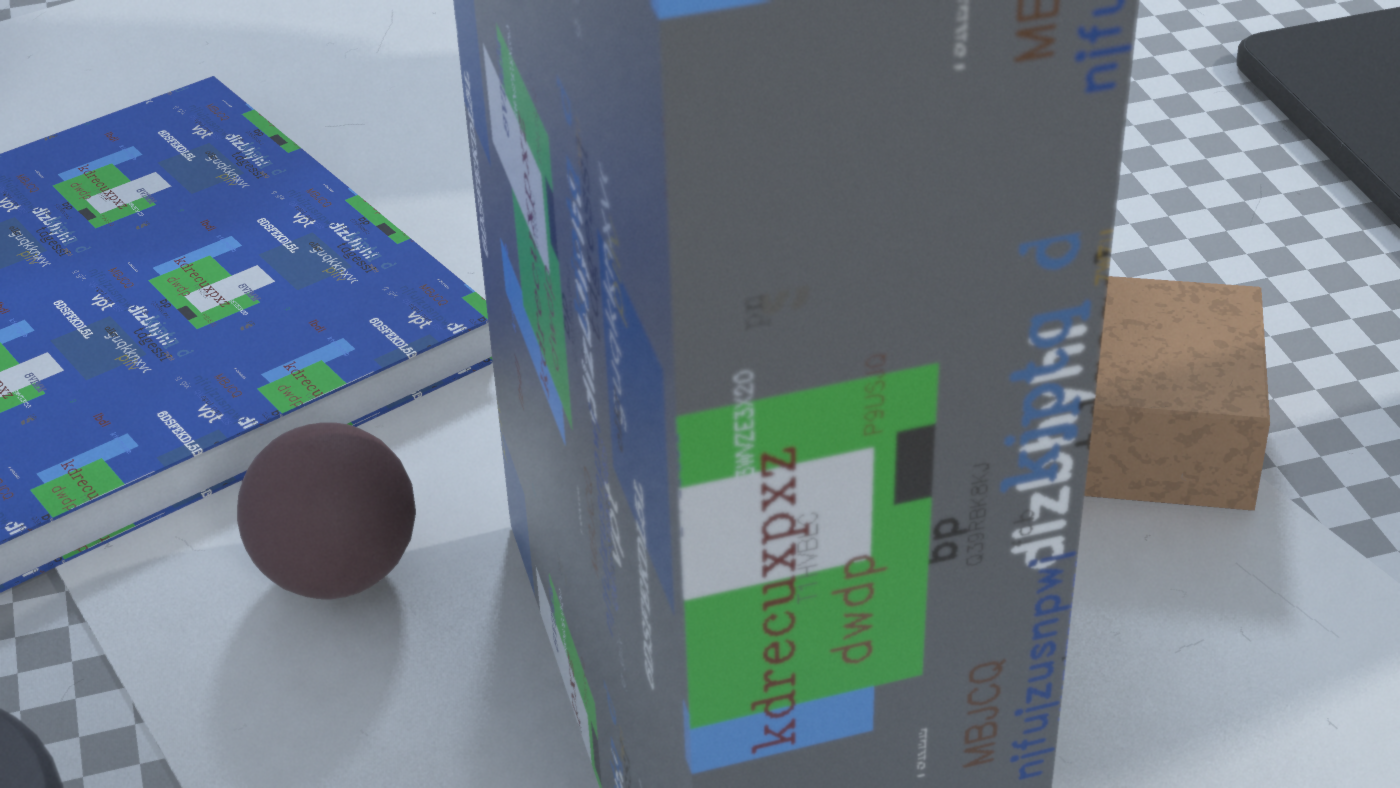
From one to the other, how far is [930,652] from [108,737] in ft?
0.69

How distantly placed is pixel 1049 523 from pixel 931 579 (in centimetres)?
2.0

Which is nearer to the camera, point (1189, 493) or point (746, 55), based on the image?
point (746, 55)

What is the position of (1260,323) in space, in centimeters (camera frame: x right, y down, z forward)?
(13.5, -1.7, 52.0)

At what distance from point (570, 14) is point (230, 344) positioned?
0.868 feet

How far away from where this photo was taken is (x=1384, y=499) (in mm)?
513

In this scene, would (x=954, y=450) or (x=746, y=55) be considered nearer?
(x=746, y=55)

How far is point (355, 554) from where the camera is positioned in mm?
472

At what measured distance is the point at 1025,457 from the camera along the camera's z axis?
31.3cm

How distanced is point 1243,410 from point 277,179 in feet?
0.91

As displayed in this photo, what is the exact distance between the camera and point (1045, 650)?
34.0 centimetres

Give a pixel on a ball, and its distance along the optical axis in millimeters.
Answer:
[326,510], 468 millimeters

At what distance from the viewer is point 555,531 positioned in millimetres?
434

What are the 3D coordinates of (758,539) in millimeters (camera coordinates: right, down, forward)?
(8, 21, 308)

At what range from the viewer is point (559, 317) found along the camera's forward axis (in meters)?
0.37

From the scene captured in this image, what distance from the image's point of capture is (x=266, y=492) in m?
0.47

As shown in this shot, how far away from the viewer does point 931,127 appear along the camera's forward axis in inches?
10.74
